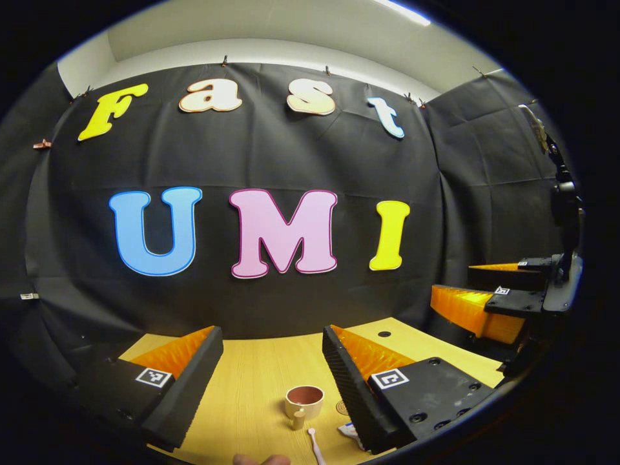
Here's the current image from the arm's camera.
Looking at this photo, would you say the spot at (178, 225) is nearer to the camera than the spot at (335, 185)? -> yes
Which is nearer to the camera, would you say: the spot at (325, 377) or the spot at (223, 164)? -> the spot at (325, 377)
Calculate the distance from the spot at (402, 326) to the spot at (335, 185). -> 61.2 cm
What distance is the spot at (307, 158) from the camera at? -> 58.3 cm
